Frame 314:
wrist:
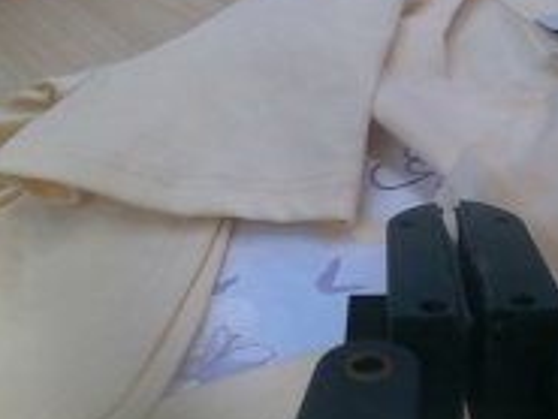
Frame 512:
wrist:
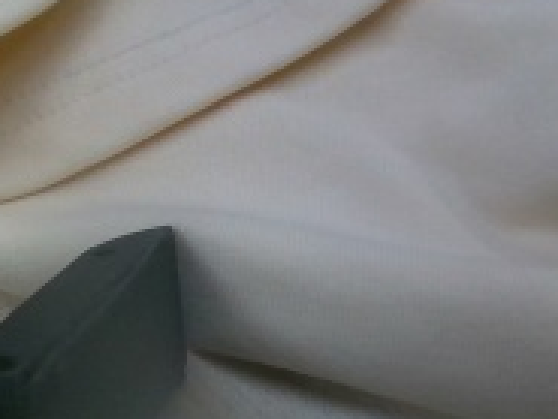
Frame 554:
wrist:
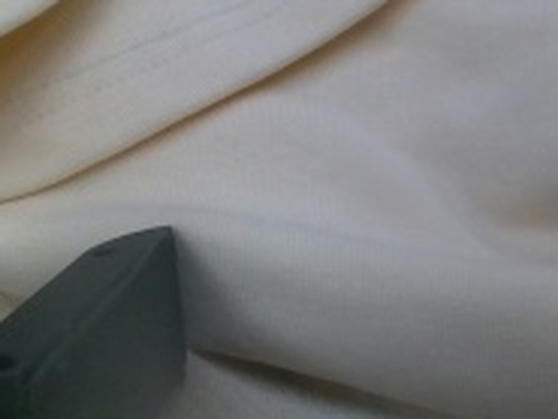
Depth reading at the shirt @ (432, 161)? About 96 mm.
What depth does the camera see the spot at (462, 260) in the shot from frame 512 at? Depth: 81 mm.
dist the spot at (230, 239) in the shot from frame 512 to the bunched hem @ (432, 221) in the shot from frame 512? Somewhere around 27 mm.
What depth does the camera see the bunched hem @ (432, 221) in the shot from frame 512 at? Its depth is about 89 mm.
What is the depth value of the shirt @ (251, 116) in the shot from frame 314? Estimated at 274 mm.
